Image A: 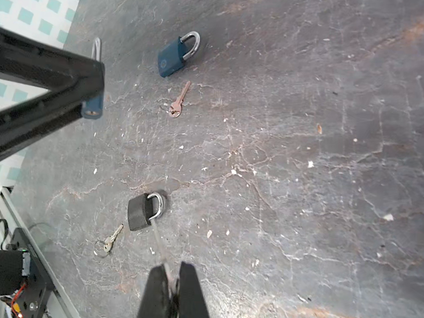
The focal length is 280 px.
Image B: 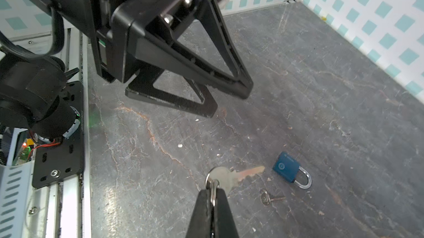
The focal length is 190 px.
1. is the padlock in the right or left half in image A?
left
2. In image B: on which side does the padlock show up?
right
